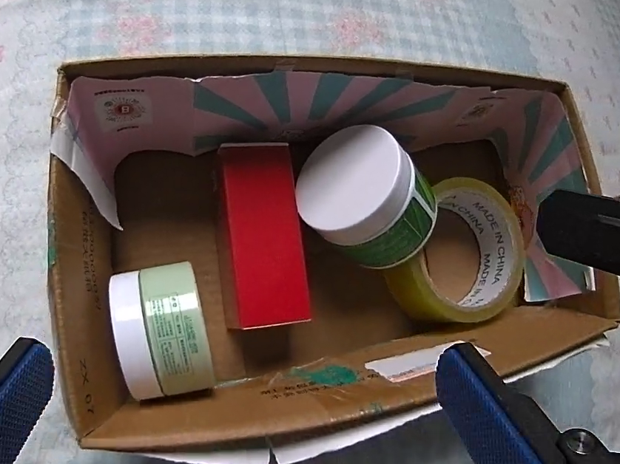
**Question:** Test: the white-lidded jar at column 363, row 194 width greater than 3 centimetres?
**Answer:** Yes.

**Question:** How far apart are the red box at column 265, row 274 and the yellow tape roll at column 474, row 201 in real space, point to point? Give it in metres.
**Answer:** 0.157 metres.

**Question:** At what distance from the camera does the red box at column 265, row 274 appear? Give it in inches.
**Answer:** 9.5 inches.

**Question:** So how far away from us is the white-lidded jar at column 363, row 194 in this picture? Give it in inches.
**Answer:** 8.9 inches.

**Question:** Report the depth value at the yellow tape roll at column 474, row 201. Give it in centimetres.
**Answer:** 28.4 centimetres.

